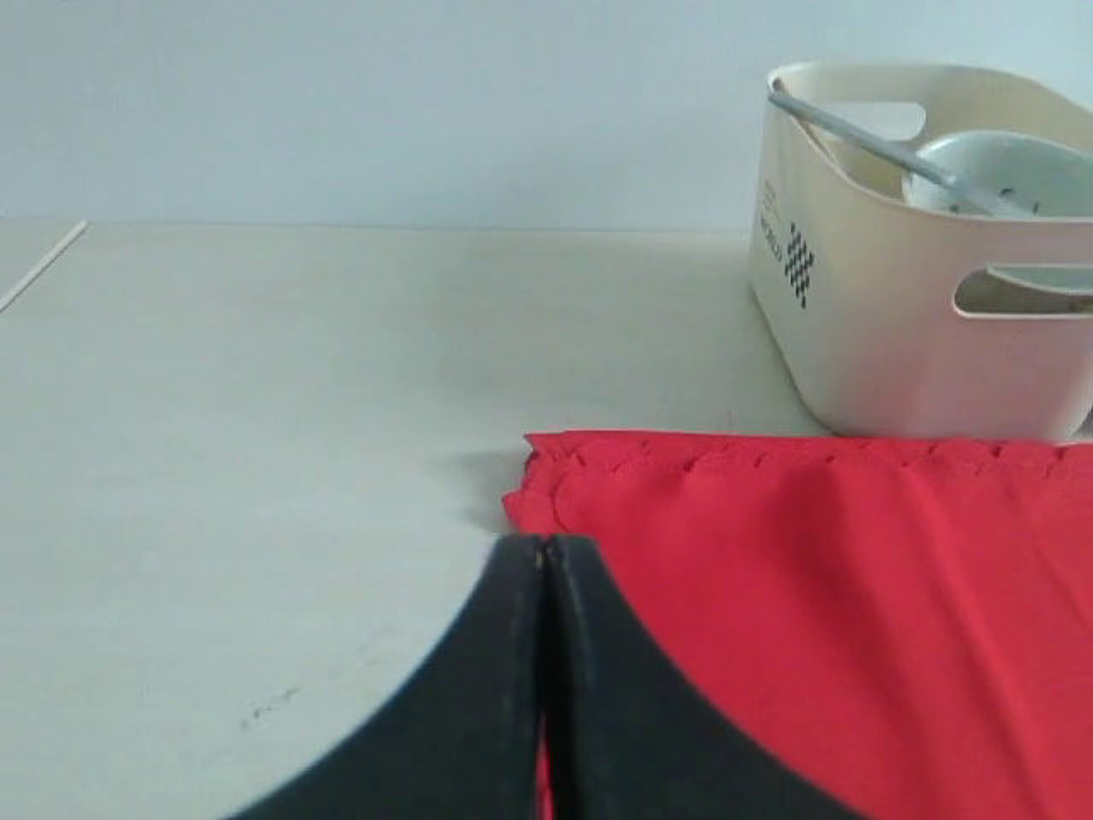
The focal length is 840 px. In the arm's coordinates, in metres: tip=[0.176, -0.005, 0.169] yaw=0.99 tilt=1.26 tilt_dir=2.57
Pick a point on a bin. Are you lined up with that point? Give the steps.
Bin: at (890, 327)
Spot straight below the gripper: below the picture
Gap right in the picture ≈ 0.165 m
Gap up in the picture ≈ 0.261 m
Picture right, in the arm's axes = (cos(yaw), sin(yaw)) = (cos(0.99), sin(0.99)) = (0.549, 0.836)
Picture up, in the arm's axes = (-sin(yaw), cos(yaw)) = (-0.836, 0.549)
Move = gap right * picture right + gap up * picture up = 0.165 * (0.549, 0.836) + 0.261 * (-0.836, 0.549) = (-0.128, 0.281) m
Target = tip + move = (0.176, -0.005) + (-0.128, 0.281) = (0.048, 0.276) m
Length of the move = sqrt((-0.128)^2 + 0.281^2) = 0.309 m
Lined up (within 0.02 m)? 0.309 >= 0.02, so no
